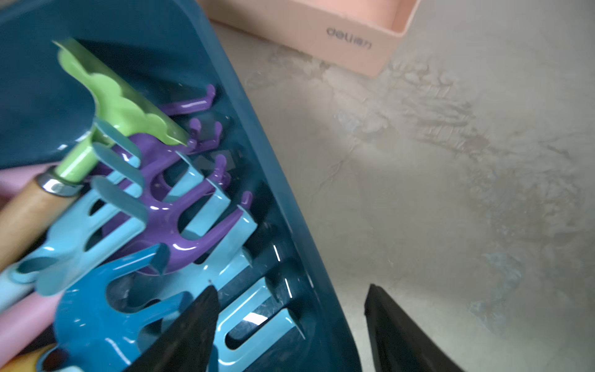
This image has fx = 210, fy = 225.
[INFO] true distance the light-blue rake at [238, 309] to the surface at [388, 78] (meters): 0.202
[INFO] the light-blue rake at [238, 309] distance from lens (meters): 0.142
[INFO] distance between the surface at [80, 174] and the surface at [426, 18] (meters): 0.284
